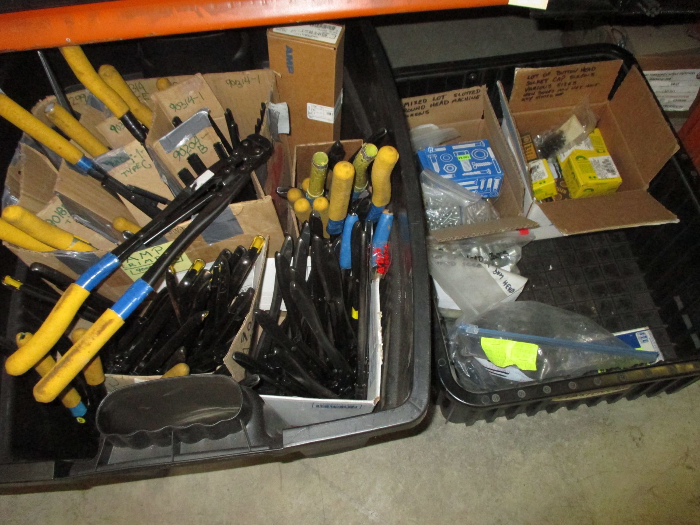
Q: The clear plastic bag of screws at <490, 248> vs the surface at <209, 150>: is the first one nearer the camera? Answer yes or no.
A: No
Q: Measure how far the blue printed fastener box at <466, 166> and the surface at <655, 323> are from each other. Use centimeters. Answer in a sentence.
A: It comes to 37.3 cm.
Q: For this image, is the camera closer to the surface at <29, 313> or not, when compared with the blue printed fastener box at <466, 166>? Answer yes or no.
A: Yes
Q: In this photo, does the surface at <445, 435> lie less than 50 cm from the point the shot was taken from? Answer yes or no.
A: No
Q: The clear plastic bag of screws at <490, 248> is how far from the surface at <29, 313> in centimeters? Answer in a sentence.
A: I'd say 62.1 cm.
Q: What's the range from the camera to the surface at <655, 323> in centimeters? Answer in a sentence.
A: I'd estimate 81.5 cm.
